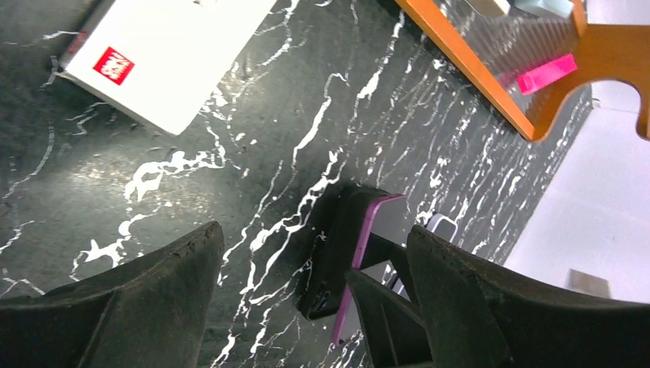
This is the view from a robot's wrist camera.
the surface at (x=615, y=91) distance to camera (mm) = 717
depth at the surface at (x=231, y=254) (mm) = 262
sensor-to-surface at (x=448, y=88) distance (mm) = 369
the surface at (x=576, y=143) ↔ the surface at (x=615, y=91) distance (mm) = 141
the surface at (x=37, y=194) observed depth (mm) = 168
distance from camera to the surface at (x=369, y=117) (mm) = 303
